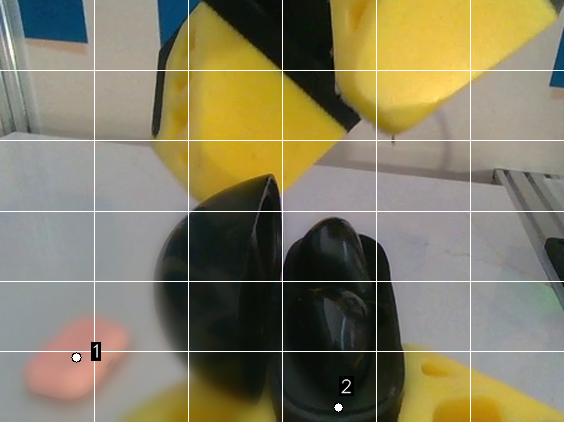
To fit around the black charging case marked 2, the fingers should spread 0.043 m.
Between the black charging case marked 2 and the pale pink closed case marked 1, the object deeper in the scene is the pale pink closed case.
